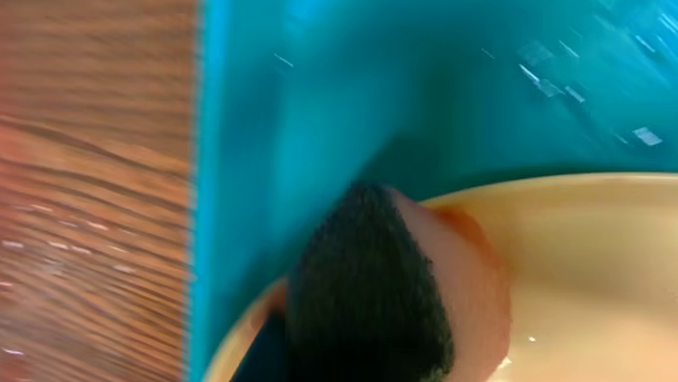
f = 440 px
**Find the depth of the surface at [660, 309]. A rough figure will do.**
Seen from the camera, the surface at [660, 309] lies at a depth of 9 centimetres.

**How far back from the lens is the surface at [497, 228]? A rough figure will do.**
By my estimate, the surface at [497, 228] is 10 centimetres from the camera.

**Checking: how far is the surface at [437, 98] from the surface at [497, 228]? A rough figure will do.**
The distance from the surface at [437, 98] to the surface at [497, 228] is 3 centimetres.

